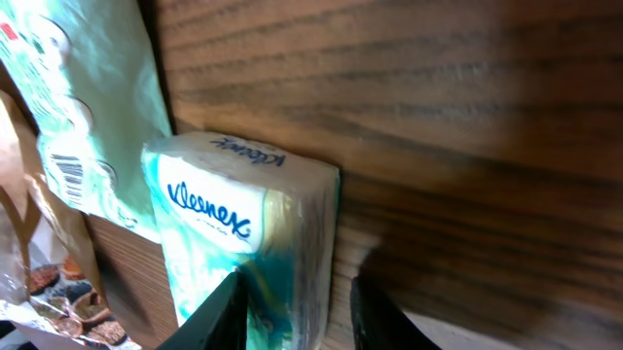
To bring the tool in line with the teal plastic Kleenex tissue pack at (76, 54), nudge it left.
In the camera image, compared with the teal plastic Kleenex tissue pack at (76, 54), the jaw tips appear lower.
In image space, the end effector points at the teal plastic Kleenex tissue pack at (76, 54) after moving up.
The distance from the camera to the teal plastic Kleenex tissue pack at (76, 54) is 3 in.
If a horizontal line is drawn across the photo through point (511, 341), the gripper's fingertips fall above it.
